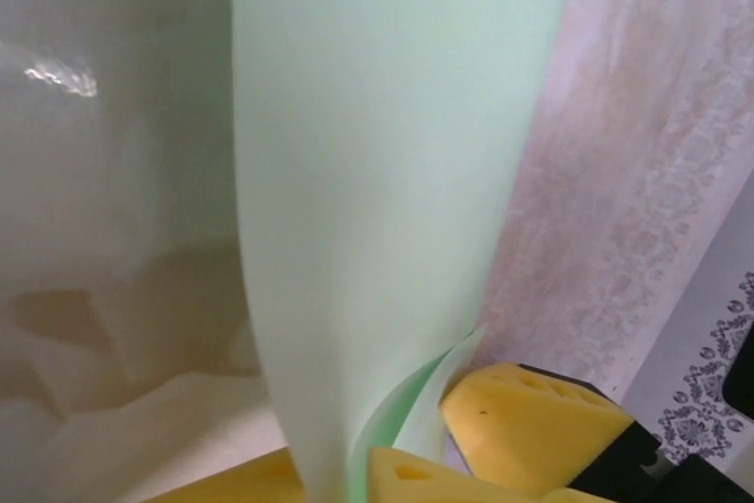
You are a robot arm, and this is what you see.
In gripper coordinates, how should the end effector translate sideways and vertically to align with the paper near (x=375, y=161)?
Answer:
Right by 1 cm and up by 5 cm.
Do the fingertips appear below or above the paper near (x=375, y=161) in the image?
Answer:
Below.
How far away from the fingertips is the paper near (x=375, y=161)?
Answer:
6 cm.
